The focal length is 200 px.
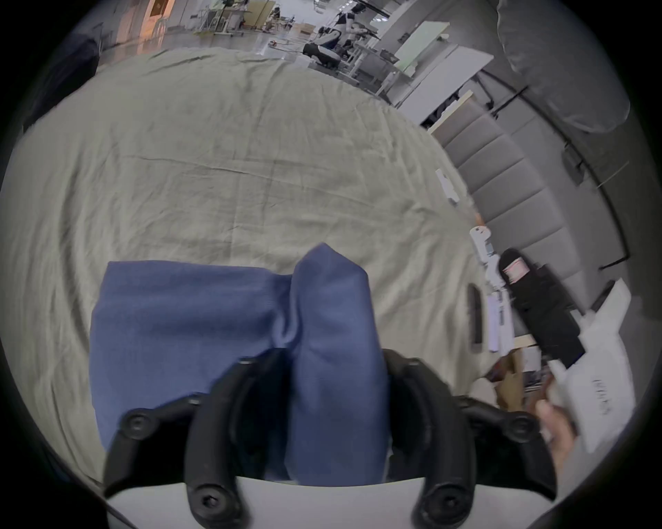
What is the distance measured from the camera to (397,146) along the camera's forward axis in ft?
1.564

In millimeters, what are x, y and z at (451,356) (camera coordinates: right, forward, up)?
(211, 279, -160)

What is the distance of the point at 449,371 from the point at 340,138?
476mm

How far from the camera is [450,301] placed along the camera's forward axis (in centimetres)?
32.6

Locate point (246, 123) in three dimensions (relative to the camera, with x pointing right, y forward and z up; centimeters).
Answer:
(-13.3, 23.7, 22.4)

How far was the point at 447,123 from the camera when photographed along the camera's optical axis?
0.753m

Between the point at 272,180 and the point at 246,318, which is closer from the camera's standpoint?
the point at 246,318

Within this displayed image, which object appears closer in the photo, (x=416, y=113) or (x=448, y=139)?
(x=448, y=139)

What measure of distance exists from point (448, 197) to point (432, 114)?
2341 mm

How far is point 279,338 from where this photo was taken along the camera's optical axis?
148mm

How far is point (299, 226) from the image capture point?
0.217 m

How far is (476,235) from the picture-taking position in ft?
1.708

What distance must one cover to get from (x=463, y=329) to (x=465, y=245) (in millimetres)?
254

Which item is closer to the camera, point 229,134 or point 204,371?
point 204,371

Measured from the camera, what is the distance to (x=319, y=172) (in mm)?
268

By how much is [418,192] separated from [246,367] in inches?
18.47

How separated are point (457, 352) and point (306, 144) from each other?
449 mm

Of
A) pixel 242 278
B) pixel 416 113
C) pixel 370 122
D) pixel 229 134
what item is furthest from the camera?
pixel 416 113

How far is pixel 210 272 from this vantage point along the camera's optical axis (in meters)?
0.153

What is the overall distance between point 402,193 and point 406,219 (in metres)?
0.074

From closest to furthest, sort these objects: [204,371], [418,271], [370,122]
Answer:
[204,371]
[418,271]
[370,122]

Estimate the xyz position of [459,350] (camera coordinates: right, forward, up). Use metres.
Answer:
(0.240, 0.296, -0.159)

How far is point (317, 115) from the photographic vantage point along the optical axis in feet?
1.118
